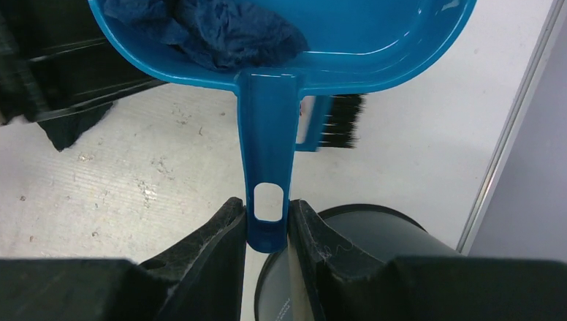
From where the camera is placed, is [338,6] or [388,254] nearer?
[338,6]

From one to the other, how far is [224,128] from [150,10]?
0.752 ft

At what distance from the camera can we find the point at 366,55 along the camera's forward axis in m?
0.121

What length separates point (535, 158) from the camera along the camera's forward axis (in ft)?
1.230

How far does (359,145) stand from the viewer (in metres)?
0.353

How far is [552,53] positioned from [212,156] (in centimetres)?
41.6

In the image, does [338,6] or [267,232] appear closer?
[338,6]

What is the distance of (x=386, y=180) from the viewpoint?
1.190 feet

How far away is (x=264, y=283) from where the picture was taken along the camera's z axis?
0.342 meters

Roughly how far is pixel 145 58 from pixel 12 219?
323 mm

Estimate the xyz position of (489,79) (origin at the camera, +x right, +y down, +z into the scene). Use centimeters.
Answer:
(23.4, -9.2, 36.5)

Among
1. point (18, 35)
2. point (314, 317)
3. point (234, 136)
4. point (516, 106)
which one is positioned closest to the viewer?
point (314, 317)

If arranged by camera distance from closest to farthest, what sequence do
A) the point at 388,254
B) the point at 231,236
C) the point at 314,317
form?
the point at 314,317, the point at 231,236, the point at 388,254

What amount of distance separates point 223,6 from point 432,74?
1.012ft

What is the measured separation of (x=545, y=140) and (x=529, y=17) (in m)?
0.140

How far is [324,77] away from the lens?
0.373 feet

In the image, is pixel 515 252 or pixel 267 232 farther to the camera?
pixel 515 252

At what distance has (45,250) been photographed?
1.050 feet

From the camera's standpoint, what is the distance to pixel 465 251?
39.2 cm

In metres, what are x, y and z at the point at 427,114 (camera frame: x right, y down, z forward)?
(0.161, -0.051, 0.360)

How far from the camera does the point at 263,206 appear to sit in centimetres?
14.0

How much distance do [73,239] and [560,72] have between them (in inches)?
22.93

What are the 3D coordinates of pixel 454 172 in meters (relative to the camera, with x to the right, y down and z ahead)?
(0.198, 0.015, 0.373)
